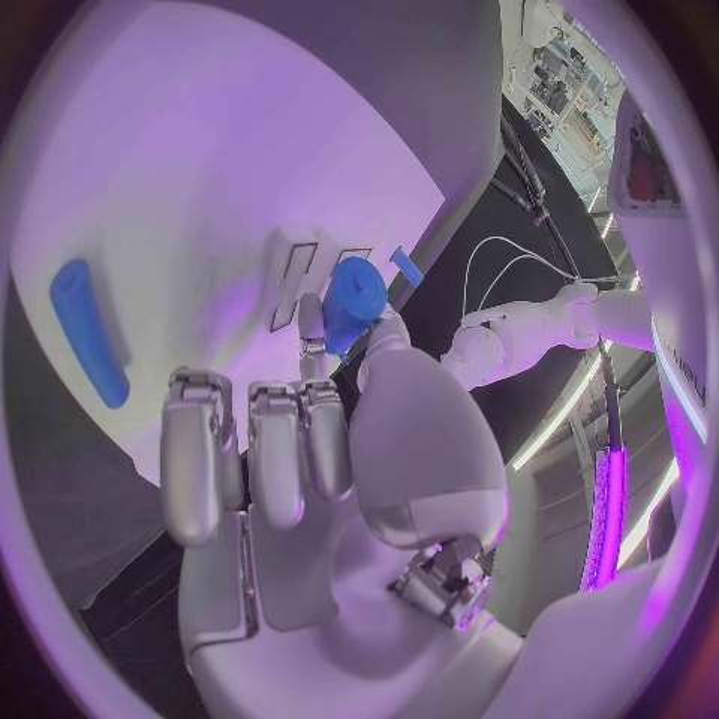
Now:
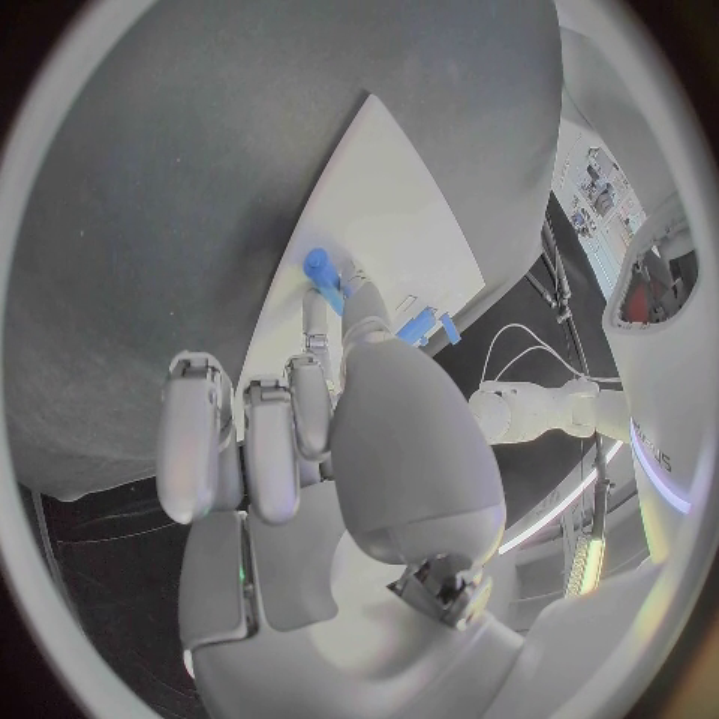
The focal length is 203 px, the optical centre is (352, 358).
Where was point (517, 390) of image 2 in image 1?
[506, 314]
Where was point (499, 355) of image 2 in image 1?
[479, 277]
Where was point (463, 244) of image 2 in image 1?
[385, 130]
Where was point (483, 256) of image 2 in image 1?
[430, 152]
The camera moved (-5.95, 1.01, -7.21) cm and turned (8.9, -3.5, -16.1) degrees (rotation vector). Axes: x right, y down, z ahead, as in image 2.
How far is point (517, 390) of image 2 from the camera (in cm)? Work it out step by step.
Match in image 1: (506, 314)
Lens distortion: too large to triangulate
Estimated depth: about 35.1 cm
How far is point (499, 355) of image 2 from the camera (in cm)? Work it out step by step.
Match in image 1: (479, 277)
Lens distortion: too large to triangulate
Estimated depth: about 64.1 cm
